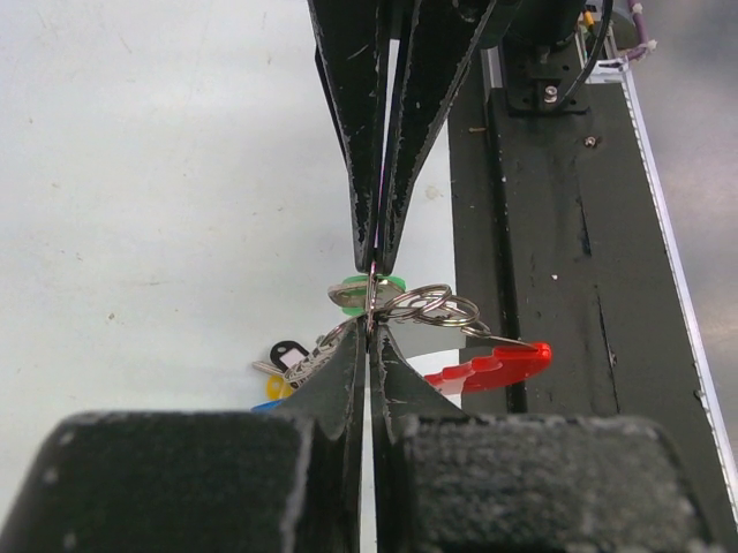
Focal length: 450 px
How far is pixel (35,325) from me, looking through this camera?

31.8 cm.

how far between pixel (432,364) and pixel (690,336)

18.2 cm.

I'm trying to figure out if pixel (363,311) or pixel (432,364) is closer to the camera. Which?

Pixel (363,311).

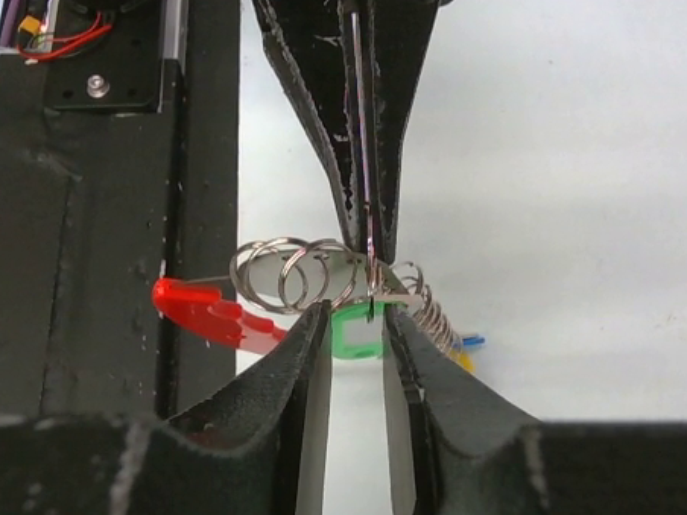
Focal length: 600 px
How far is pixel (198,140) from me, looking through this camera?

38.9 cm.

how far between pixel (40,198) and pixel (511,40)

32.7 cm.

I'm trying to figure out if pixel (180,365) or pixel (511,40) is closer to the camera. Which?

Pixel (180,365).

